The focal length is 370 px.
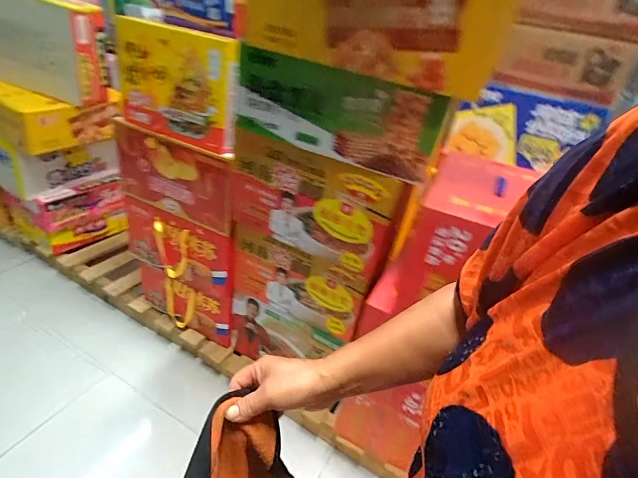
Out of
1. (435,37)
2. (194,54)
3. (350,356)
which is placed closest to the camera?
(350,356)

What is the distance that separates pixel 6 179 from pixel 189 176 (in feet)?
3.053

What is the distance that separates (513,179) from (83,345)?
1.578m

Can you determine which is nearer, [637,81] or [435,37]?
[435,37]

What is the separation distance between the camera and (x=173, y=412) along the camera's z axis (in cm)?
129.5

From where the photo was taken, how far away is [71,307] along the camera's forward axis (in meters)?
1.575

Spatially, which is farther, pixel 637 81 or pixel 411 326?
pixel 637 81

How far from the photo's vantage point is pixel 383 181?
2.581ft

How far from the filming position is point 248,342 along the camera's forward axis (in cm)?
138.1

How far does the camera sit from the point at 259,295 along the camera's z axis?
48.12 inches

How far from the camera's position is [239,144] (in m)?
0.887

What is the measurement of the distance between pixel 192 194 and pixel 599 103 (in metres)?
1.382

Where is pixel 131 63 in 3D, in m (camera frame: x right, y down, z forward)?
(-0.486, -0.454, 0.962)

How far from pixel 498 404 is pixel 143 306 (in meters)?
1.533

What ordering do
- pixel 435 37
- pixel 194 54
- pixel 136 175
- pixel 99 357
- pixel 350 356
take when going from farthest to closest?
pixel 99 357
pixel 136 175
pixel 194 54
pixel 435 37
pixel 350 356

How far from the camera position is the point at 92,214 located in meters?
1.728

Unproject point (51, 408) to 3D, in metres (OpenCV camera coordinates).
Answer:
(-0.932, 0.589, 1.293)

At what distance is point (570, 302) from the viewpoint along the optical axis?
204 millimetres

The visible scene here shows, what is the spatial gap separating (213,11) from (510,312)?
65.80 inches

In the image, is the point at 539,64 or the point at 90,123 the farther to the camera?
the point at 90,123

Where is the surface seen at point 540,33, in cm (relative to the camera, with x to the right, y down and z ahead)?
(72.1, -67.0, 120.8)

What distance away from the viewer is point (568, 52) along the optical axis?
1236 mm

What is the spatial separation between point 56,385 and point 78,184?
0.816m
